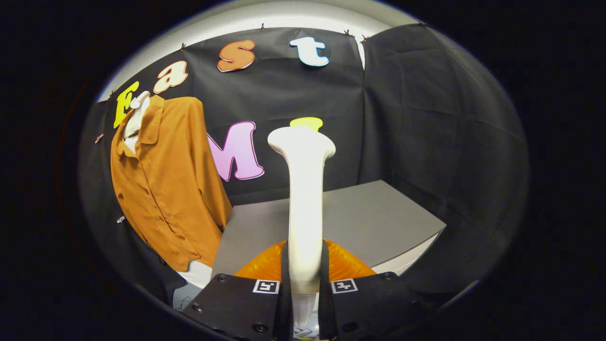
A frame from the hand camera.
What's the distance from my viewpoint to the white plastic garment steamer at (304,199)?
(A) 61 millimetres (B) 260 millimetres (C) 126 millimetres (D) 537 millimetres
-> C
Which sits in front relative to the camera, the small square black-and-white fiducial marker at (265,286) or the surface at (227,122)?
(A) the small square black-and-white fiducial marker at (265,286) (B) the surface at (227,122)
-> A
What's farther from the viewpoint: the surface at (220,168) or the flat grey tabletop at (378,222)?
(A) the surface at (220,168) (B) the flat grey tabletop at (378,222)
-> A
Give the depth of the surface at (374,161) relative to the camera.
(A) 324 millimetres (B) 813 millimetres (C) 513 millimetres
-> B
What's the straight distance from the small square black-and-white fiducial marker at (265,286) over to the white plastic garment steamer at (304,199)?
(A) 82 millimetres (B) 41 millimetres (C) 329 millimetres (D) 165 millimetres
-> A
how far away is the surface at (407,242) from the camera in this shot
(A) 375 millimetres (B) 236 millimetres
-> B
